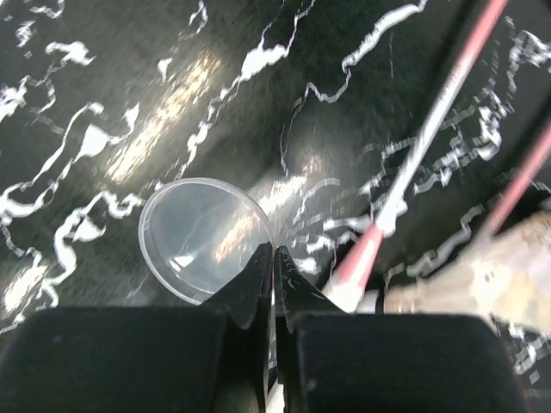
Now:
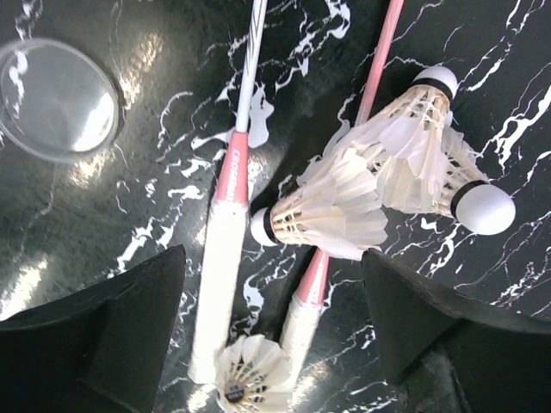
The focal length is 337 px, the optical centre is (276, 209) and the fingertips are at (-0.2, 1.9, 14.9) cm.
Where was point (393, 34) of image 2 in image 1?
[537, 166]
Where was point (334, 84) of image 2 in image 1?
[466, 194]
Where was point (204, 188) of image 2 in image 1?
[322, 262]
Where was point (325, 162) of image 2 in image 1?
[452, 271]
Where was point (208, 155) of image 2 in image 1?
[335, 234]
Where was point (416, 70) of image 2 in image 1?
[543, 195]
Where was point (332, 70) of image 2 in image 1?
[470, 184]
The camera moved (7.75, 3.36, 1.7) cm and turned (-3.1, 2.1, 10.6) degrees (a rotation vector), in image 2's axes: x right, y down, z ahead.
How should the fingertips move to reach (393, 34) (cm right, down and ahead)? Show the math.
Same point in image 1: (537, 166)
Lens distortion: small
Corrected for the turn = (537, 166) rotated by (3.1, -2.1, -10.6) degrees = (507, 103)
Disparity in x = 507 - 393 = 114 px
Pixels from centre = 507 - 276 = 231 px
Depth = (focal length * move right - pixels from centre * move ahead) / disparity = (337 * 7.75 - 231 * 1.7) / 114 = (2611.75 - 392.7) / 114 = 2219.05 / 114 = 19.5 cm
Right of the camera: about 6.8 cm
Down from the camera: about -10.3 cm
Offset = (right, down, depth) - fingertips = (6.8, -10.3, 19.5) - (-0.2, 1.9, 14.9) = (7.0, -12.2, 4.6) cm
Is that point where the fingertips would close? no
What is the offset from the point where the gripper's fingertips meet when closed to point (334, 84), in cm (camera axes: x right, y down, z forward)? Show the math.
Same point in image 1: (466, 194)
Lens distortion: small
Corrected for the turn = (466, 194) rotated by (3.1, -2.1, -10.6) degrees = (444, 143)
Disparity in x = 444 - 334 = 110 px
Pixels from centre = 444 - 276 = 168 px
Depth = (focal length * move right - pixels from centre * move ahead) / disparity = (337 * 7.75 - 168 * 1.7) / 110 = (2611.75 - 285.6) / 110 = 2326.15 / 110 = 21.1 cm
Right of the camera = (x - centre x) * depth / focal length = (334 - 276) * 21.1 / 337 = 3.6 cm
Down from the camera = (y - centre y) * depth / focal length = (84 - 209) * 21.1 / 337 = -7.8 cm
Offset = (right, down, depth) - fingertips = (3.6, -7.8, 21.1) - (-0.2, 1.9, 14.9) = (3.8, -9.7, 6.2) cm
Is that point where the fingertips would close? no
